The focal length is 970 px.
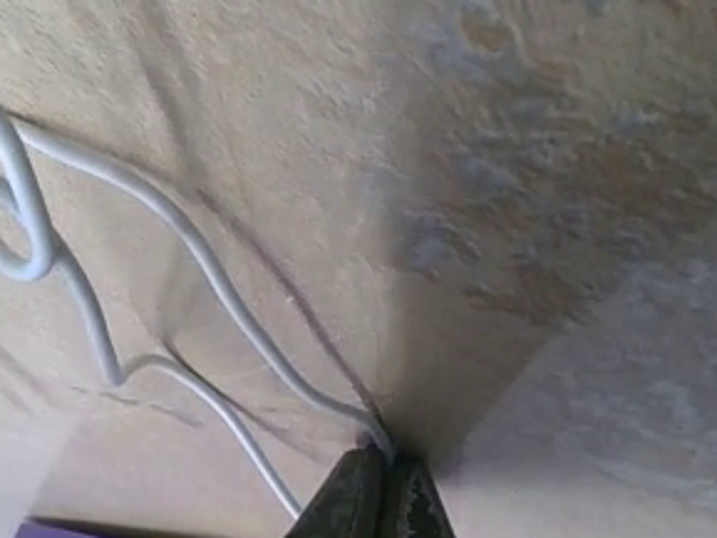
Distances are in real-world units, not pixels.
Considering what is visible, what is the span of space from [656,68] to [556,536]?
107 mm

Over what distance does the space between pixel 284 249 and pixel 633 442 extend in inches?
1.93

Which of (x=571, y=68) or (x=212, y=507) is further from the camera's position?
(x=212, y=507)

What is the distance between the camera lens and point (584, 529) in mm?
148

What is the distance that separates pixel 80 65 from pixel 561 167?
0.145ft

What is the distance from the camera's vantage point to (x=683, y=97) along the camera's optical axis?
67mm

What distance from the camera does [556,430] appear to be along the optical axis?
0.121m

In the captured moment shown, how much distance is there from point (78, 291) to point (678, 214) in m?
0.074

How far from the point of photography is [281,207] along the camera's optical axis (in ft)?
0.321

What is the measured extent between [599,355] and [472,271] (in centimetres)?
1.7

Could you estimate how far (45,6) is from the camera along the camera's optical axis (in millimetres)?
84

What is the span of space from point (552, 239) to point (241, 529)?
0.151 metres

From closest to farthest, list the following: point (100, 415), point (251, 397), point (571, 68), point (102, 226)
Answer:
point (571, 68) < point (102, 226) < point (251, 397) < point (100, 415)

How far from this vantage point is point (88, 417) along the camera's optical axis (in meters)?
0.183

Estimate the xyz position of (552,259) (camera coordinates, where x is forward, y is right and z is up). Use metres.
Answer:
(0.089, 0.018, 0.001)

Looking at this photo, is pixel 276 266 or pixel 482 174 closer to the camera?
pixel 482 174

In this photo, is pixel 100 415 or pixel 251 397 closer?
pixel 251 397

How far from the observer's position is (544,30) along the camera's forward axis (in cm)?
6.7

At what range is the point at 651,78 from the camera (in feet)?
0.218

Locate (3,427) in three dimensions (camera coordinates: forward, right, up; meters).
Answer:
(0.210, -0.075, -0.034)

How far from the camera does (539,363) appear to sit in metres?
0.107

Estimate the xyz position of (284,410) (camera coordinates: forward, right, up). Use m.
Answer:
(0.147, -0.011, -0.021)

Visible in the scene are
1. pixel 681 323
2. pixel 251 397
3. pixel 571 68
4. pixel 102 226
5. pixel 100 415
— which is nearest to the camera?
pixel 571 68
